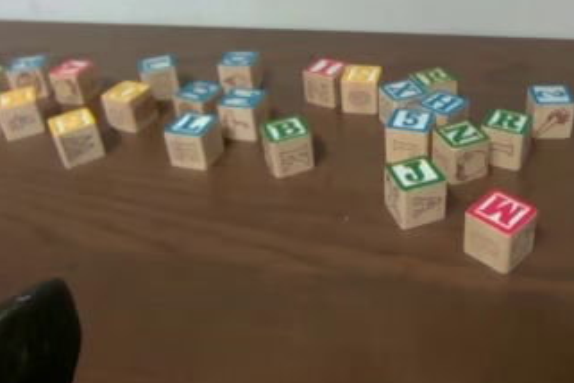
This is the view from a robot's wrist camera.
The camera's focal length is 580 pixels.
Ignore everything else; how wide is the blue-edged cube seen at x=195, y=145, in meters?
0.039 m
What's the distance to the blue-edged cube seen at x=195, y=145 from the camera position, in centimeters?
41.2 cm
